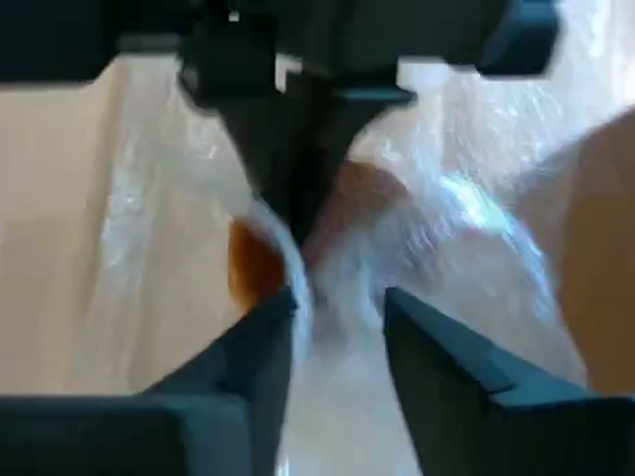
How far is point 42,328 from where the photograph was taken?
25.1 centimetres

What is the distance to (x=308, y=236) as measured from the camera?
0.176 meters

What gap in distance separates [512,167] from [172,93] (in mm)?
234

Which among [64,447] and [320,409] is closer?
[64,447]

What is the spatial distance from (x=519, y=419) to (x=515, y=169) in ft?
0.905

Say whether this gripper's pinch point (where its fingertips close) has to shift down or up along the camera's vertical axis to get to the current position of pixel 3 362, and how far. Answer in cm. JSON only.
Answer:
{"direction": "down", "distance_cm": 5.5}

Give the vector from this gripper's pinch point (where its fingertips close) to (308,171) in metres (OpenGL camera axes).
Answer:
(-0.012, 0.044, -0.050)

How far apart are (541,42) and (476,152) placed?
158 millimetres

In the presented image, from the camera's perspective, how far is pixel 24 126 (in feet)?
0.873

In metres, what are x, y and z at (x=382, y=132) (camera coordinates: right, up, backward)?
(0.044, 0.071, -0.289)

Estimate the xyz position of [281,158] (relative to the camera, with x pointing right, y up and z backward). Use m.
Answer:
(-0.013, 0.028, -0.152)

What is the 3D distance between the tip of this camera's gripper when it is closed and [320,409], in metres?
0.173

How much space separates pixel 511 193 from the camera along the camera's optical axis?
29.2 cm

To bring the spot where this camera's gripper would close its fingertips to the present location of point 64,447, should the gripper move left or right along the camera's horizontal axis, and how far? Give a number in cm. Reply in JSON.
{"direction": "left", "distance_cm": 3.0}

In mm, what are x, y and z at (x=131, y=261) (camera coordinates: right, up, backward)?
(-115, -14, -261)

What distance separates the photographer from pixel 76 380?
24.8 cm

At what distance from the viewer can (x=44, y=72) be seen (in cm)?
9.5

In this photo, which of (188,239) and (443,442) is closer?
(443,442)

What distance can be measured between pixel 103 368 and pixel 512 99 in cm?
32.2

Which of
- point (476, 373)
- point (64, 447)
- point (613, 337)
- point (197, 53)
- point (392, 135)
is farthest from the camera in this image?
point (392, 135)

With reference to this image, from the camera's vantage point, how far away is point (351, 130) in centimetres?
15.1

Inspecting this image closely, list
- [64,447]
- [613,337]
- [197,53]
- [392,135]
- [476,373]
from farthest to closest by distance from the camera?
1. [392,135]
2. [613,337]
3. [197,53]
4. [476,373]
5. [64,447]

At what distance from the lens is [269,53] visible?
0.121 metres

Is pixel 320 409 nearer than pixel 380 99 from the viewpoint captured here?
No

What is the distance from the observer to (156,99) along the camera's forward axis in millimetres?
277

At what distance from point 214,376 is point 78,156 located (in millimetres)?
256

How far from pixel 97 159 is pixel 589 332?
0.306 meters
